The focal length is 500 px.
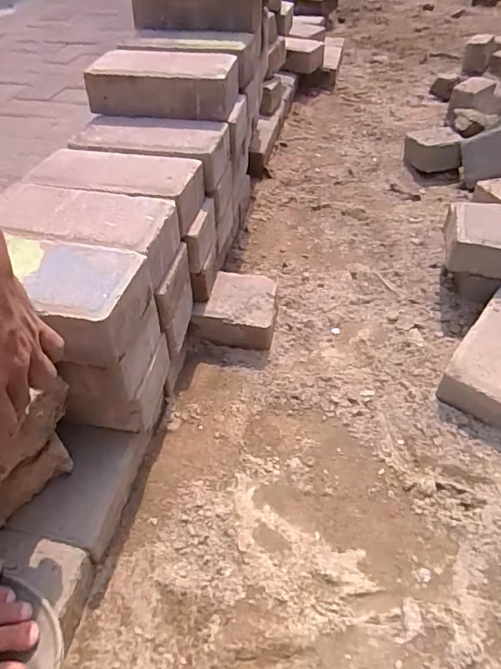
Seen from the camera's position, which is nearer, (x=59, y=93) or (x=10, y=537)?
(x=10, y=537)

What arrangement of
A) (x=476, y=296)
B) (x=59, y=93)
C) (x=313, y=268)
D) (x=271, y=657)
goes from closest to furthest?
(x=271, y=657) → (x=476, y=296) → (x=313, y=268) → (x=59, y=93)

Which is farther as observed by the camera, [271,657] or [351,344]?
[351,344]

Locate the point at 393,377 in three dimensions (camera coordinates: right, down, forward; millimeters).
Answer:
(196, 57, 703)

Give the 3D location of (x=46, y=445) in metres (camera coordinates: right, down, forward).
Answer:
(-0.195, 0.104, 0.487)

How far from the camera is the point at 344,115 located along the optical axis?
4.140 ft

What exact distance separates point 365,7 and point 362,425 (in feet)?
6.287

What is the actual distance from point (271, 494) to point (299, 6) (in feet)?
4.523

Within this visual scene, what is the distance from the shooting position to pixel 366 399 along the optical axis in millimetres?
678

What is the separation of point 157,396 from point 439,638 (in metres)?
0.365

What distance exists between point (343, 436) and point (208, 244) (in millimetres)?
307

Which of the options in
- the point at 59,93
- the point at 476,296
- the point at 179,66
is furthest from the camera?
the point at 59,93

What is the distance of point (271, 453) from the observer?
626mm

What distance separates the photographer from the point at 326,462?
619 millimetres

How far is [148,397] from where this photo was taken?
562 mm

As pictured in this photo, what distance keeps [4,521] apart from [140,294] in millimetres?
251

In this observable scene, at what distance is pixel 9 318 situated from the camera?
33.3 cm

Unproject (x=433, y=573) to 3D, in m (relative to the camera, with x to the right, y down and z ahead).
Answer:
(0.183, 0.237, 0.532)

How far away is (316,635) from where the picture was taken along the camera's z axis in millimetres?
492

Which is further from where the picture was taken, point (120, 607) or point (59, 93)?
point (59, 93)

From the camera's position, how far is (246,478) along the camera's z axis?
598mm

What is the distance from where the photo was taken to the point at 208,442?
0.629 m

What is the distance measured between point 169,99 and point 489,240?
48.8 cm
